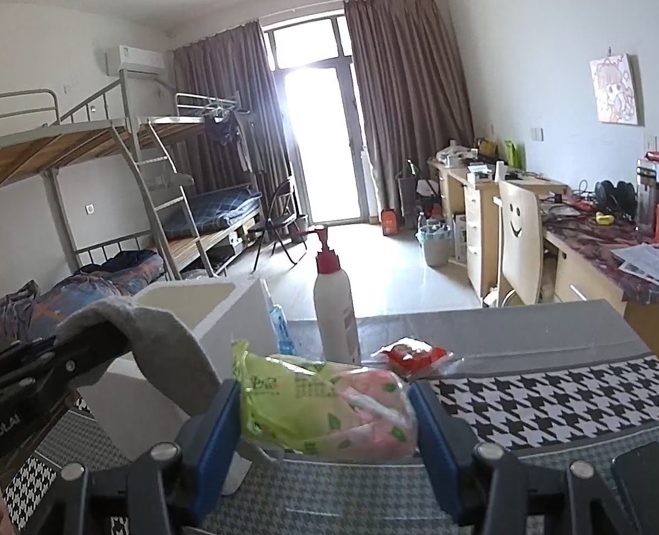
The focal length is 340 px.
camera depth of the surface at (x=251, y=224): 3.56 metres.
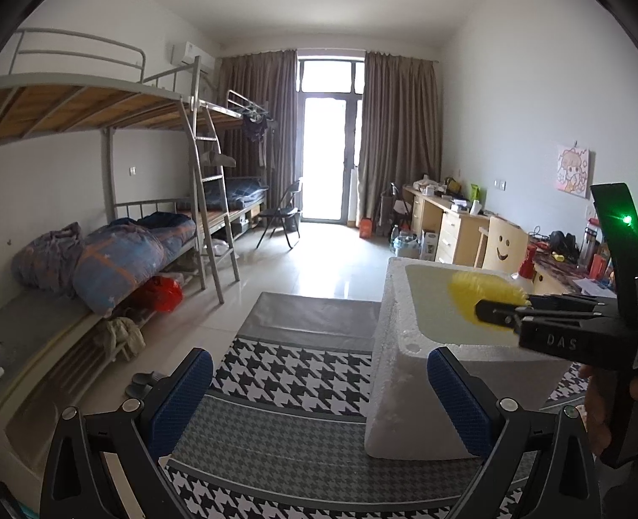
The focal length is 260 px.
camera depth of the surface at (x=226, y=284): 2.08 metres.
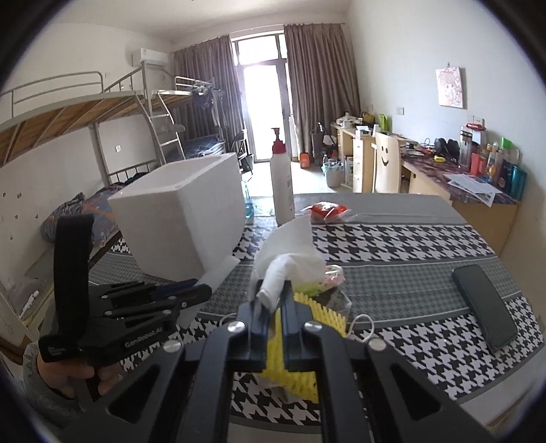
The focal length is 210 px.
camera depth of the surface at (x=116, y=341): 0.09 metres.
